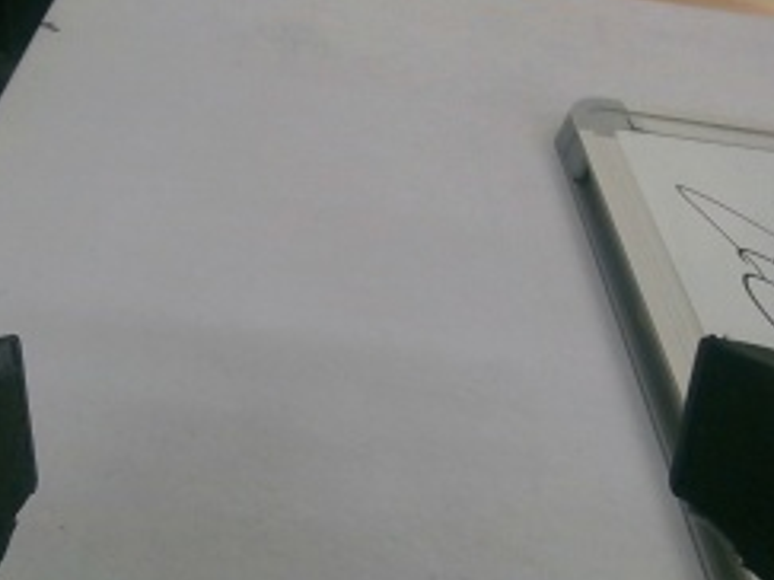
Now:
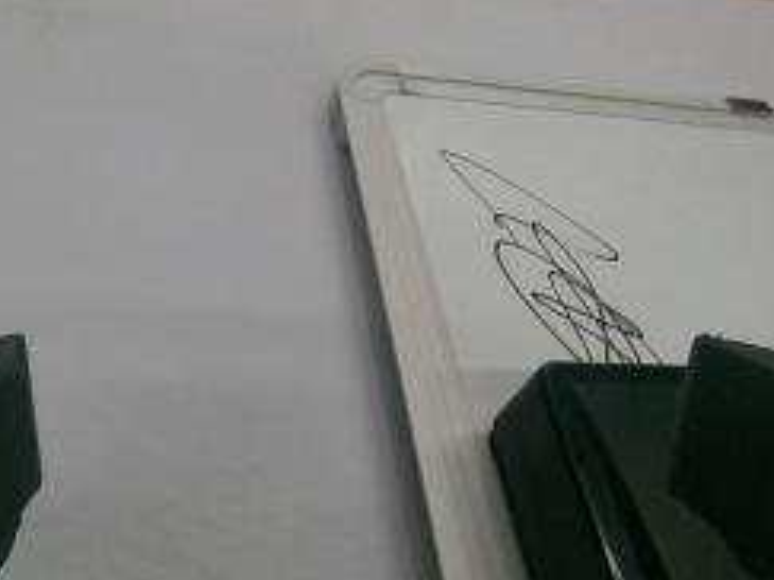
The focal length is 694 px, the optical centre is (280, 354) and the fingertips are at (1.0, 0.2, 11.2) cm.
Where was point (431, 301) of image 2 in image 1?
[693, 324]
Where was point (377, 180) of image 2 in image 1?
[625, 211]
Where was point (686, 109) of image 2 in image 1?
out of view
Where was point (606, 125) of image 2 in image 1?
out of view
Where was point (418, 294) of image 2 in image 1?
[683, 319]
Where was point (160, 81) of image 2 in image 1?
[399, 109]
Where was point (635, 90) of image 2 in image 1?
out of view
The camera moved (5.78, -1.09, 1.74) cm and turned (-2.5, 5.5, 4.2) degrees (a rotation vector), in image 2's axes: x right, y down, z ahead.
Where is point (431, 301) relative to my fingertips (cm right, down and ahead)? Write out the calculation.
In image 1: (693, 324)
Lens distortion: small
With the camera's turn undone = (693, 324) rotated by (2.5, -5.5, -4.2) degrees = (605, 269)
Shift in x = 605 − 431 = 174 px
Pixels from centre = 605 − 280 = 325 px
Depth = (focal length × move right − pixels from centre × move ahead) / shift = (694 × 5.78 − 325 × 1.74) / 174 = (4011.32 − 565.5) / 174 = 3445.82 / 174 = 19.8 cm
Right of the camera = (x − centre x) × depth / focal length = (431 − 280) × 19.8 / 694 = 4.3 cm
Down from the camera = (y − centre y) × depth / focal length = (301 − 354) × 19.8 / 694 = -1.5 cm
Offset = (right, down, depth) − fingertips = (4.3, -1.5, 19.8) − (1.0, 0.2, 11.2) = (3.3, -1.7, 8.6) cm
Is that point where the fingertips would close? no
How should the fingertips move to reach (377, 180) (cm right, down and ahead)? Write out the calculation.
In image 1: (625, 211)
Lens distortion: small
With the camera's turn undone = (625, 211) rotated by (2.5, -5.5, -4.2) degrees = (537, 164)
Shift in x = 537 − 377 = 160 px
Pixels from centre = 537 − 280 = 257 px
Depth = (focal length × move right − pixels from centre × move ahead) / shift = (694 × 5.78 − 257 × 1.74) / 160 = (4011.32 − 447.18) / 160 = 3564.14 / 160 = 22.3 cm
Right of the camera = (x − centre x) × depth / focal length = (377 − 280) × 22.3 / 694 = 3.1 cm
Down from the camera = (y − centre y) × depth / focal length = (180 − 354) × 22.3 / 694 = -5.6 cm
Offset = (right, down, depth) − fingertips = (3.1, -5.6, 22.3) − (1.0, 0.2, 11.2) = (2.1, -5.8, 11.1) cm
Is that point where the fingertips would close? no
